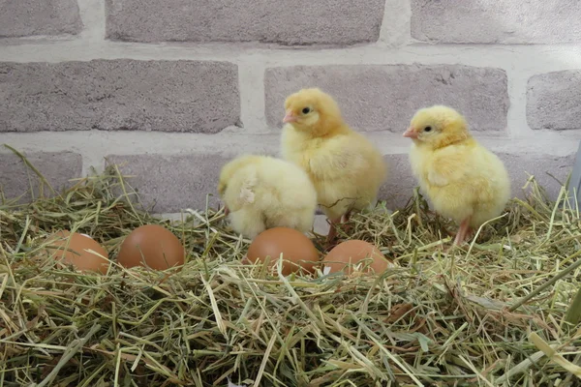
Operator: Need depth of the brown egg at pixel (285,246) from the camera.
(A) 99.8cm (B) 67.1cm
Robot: (B) 67.1cm
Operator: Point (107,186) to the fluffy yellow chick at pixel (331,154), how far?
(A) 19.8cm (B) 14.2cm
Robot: (A) 19.8cm
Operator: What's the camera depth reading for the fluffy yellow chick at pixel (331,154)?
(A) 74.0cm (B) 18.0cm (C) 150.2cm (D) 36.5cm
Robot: (A) 74.0cm
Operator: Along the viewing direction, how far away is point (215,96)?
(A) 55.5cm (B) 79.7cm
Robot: (B) 79.7cm
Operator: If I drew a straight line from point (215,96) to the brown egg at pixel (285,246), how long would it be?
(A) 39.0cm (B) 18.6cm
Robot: (B) 18.6cm
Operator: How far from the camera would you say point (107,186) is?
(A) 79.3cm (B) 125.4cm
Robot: (A) 79.3cm
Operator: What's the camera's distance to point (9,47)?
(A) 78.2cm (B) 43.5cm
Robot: (A) 78.2cm
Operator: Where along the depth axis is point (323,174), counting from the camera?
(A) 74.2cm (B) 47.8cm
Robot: (A) 74.2cm
